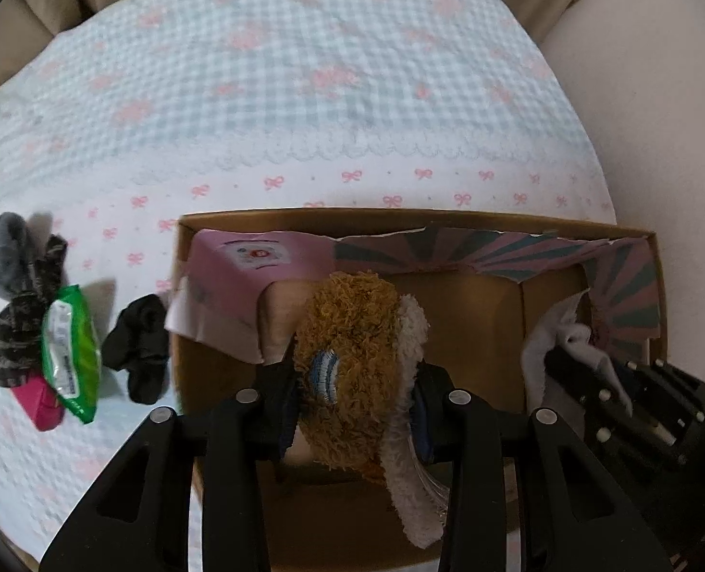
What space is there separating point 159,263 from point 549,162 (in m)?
0.359

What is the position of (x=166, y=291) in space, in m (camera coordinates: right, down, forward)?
(-0.134, 0.005, 0.183)

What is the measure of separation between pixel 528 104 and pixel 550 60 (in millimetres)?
402

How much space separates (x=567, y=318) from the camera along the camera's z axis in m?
0.139

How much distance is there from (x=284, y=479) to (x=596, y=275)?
304 mm

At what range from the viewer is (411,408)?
89 mm

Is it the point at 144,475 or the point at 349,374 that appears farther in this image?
the point at 349,374

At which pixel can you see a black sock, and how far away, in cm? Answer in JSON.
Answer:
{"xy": [140, 348], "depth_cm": 16.6}

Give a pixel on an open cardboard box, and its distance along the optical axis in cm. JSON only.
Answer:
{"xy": [404, 216], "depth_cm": 12.6}

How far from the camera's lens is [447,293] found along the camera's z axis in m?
0.200

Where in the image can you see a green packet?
(70,352)

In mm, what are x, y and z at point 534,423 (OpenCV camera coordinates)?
(49, 38, 62)

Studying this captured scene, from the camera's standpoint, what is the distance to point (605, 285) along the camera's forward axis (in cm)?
19.2

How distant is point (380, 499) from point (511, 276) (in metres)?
0.190

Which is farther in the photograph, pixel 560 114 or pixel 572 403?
pixel 560 114

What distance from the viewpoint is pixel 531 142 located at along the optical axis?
231mm

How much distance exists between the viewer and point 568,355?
126mm

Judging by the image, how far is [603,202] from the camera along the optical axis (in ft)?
0.778

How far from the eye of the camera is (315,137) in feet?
0.681

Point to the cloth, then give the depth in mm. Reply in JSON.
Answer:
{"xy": [572, 343], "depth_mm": 128}

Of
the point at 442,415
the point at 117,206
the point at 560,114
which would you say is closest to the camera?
the point at 442,415
